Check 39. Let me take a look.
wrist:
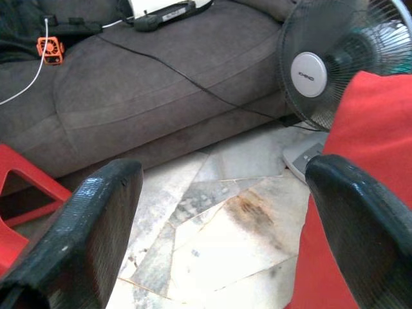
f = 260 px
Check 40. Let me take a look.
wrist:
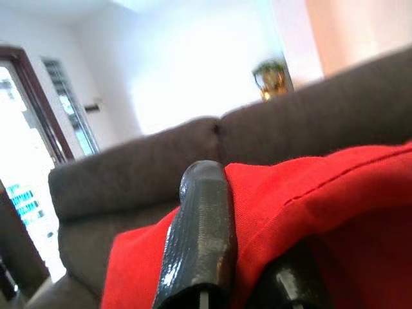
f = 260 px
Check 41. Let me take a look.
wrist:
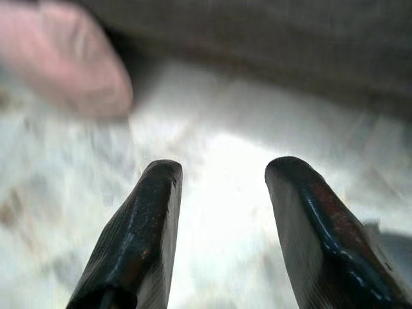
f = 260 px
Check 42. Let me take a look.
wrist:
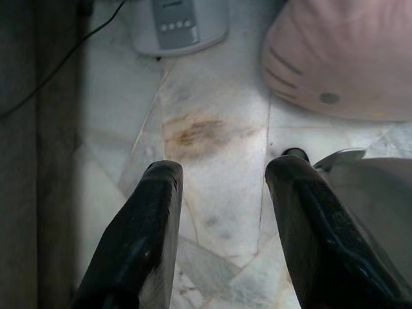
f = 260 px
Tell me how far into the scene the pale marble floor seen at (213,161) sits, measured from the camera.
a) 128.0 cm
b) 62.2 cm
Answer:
b
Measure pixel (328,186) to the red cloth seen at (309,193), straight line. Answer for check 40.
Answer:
0.4 cm
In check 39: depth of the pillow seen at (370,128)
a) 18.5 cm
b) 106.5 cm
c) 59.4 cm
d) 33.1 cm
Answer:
d
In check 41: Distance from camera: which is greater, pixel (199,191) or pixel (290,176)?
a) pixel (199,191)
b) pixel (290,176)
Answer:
a
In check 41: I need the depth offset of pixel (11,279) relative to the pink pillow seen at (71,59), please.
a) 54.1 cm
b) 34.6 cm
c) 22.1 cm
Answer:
c
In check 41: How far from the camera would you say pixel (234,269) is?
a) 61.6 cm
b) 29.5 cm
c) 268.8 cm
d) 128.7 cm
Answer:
a
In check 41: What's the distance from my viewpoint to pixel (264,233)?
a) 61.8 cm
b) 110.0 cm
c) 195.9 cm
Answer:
a
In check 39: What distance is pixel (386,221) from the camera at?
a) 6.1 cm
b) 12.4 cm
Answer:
a
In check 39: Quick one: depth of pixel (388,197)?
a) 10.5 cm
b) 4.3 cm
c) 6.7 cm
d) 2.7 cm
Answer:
c
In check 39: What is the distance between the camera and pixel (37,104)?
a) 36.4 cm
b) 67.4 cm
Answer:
b
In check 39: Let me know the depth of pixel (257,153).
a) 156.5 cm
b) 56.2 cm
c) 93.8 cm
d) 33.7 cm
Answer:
c
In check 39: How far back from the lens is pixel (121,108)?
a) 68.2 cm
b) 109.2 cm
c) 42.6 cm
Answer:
a
